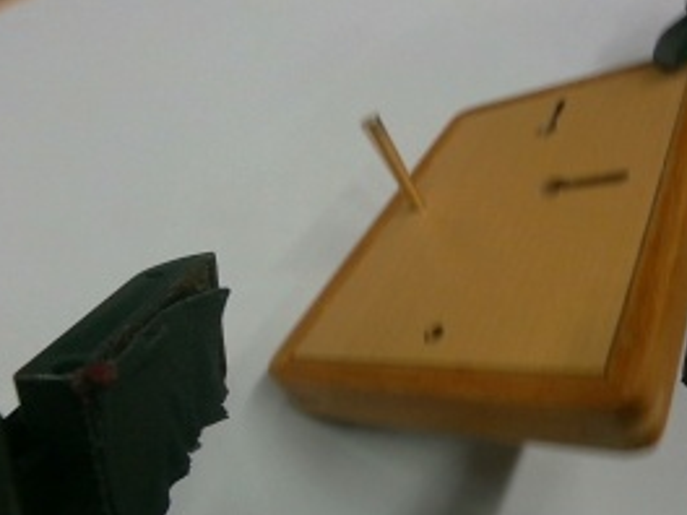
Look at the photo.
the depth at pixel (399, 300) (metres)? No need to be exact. approx. 0.18 metres
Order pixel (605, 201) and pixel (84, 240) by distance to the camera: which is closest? pixel (605, 201)
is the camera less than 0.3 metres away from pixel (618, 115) yes
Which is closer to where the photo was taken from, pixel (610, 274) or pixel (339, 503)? pixel (610, 274)
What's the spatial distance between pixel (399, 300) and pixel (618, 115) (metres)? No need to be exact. approx. 0.11 metres
